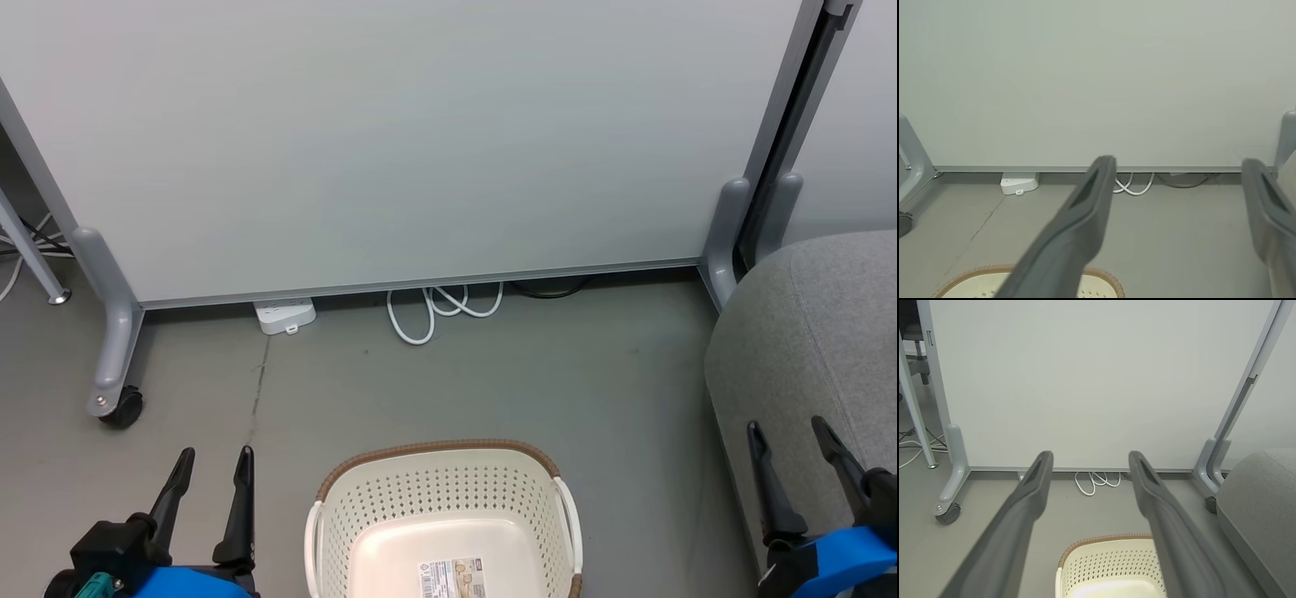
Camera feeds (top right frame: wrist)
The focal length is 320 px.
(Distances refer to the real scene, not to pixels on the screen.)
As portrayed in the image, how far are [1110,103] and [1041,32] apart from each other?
0.655 ft

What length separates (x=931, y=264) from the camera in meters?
0.795

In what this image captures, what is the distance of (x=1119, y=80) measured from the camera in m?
0.705

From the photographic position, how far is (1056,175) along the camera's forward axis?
993 mm

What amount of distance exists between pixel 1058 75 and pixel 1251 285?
0.599 meters

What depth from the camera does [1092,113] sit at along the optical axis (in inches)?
30.28

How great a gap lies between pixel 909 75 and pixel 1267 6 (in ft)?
2.596

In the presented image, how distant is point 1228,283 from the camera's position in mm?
592

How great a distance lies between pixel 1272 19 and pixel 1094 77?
38.5 centimetres

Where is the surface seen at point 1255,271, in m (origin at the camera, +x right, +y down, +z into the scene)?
(0.319, 0.256, 0.597)

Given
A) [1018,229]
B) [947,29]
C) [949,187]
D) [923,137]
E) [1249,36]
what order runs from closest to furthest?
1. [1249,36]
2. [947,29]
3. [1018,229]
4. [923,137]
5. [949,187]

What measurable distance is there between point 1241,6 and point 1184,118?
0.266 m

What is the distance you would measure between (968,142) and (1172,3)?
61.5cm

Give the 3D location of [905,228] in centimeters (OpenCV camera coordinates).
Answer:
(-45.4, 19.2, 89.0)

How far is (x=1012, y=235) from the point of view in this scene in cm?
82.2

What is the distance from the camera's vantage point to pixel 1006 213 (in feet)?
2.931

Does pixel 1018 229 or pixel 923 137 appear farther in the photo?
pixel 923 137

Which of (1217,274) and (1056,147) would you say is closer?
(1217,274)

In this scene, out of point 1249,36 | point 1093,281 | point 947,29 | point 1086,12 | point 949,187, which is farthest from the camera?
point 949,187

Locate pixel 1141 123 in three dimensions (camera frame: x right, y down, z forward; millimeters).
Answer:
(100, -62, 752)

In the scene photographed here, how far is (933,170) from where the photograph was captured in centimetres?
98.8

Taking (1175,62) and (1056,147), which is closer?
(1175,62)

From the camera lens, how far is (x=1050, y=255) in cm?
7.7
